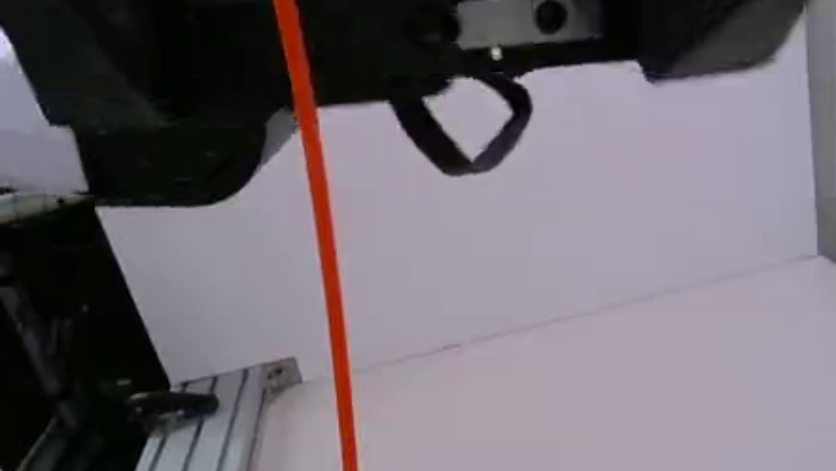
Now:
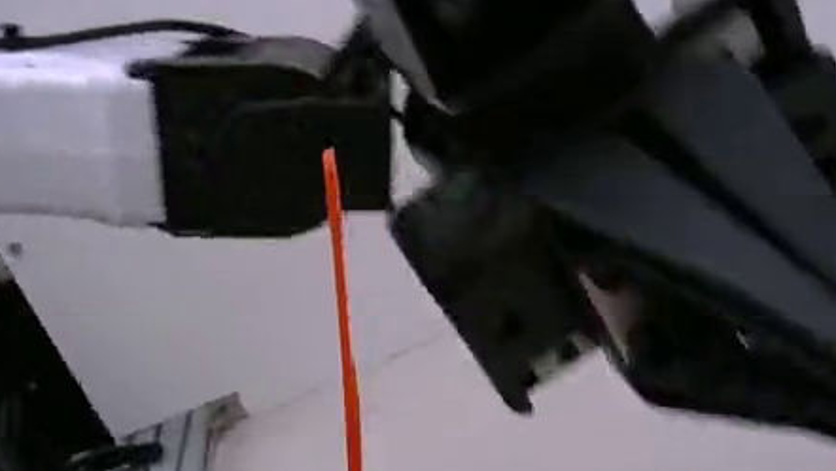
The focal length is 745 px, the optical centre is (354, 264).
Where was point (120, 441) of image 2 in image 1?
[175, 387]
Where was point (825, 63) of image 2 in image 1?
moved
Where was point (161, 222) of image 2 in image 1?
moved
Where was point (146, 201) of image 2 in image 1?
moved
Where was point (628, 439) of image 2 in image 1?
out of view
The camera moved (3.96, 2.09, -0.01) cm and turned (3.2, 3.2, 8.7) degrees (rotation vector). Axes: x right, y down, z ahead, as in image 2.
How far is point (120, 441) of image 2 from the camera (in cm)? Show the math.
Same point in image 1: (175, 387)
Lens distortion: small
Without the rotation = (175, 387) rotated by (-3.2, -3.2, -8.7) degrees = (153, 462)
Parallax in x = 153 − 120 = 33 px
Pixels from centre = 153 − 354 = -201 px
Depth = (focal length × move right − pixels from centre × move ahead) ÷ parallax = (745 × 3.96 − (-201) × (-0.01)) ÷ 33 = (2950.2 − 2.01) ÷ 33 = 2948.19 ÷ 33 = 89.3 cm
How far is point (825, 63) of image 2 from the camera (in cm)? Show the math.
Same point in image 1: it moved, so can't triangulate
Depth ≈ 16.0 cm
